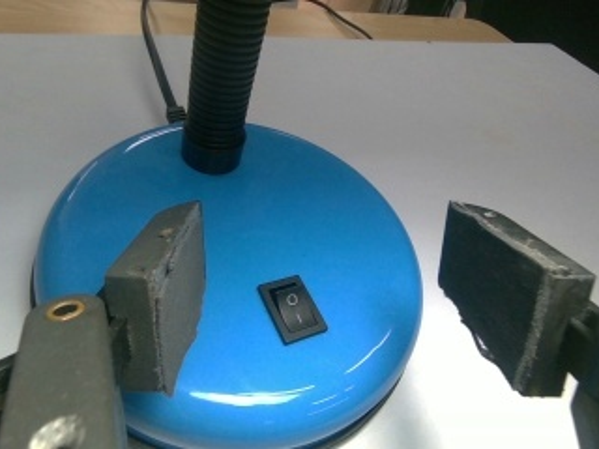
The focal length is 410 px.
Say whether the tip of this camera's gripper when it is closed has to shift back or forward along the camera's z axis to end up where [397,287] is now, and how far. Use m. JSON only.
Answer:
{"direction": "forward", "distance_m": 0.033}

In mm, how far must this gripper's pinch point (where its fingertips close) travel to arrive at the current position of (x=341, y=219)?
48

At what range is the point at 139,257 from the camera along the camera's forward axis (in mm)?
71

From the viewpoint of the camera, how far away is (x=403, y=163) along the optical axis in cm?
23.9

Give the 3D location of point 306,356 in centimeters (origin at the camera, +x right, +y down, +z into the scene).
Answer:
(0.2, 3.9, 12.0)

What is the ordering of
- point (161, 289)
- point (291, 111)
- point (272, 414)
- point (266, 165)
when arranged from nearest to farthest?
point (161, 289) < point (272, 414) < point (266, 165) < point (291, 111)

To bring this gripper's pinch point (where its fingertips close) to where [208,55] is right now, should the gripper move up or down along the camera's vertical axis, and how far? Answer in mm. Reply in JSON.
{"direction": "up", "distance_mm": 57}

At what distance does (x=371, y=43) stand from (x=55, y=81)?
0.239m

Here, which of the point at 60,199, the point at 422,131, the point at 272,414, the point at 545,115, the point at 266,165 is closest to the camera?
the point at 272,414

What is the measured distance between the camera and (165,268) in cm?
7.1

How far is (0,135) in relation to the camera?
177 millimetres

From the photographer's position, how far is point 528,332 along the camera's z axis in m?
0.073

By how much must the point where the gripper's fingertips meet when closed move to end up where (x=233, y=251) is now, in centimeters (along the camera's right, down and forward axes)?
(-2.8, 0.7, 2.5)

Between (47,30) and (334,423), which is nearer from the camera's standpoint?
(334,423)

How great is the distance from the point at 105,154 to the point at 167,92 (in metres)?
0.068

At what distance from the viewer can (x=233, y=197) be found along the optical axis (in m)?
0.153

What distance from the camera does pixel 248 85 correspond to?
0.140 meters

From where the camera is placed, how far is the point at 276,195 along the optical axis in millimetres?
159

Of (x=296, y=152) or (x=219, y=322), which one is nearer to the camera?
(x=219, y=322)

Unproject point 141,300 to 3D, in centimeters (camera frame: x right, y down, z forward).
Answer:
(-2.6, 1.2, 6.6)

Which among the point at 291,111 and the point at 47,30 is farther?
the point at 47,30

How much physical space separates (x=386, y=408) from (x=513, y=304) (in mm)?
81

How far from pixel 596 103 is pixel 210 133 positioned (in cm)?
37.8

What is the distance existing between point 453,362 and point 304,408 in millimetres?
75

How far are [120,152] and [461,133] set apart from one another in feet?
0.722

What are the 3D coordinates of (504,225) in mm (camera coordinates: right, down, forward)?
(42, 0, 86)

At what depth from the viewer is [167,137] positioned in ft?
0.544
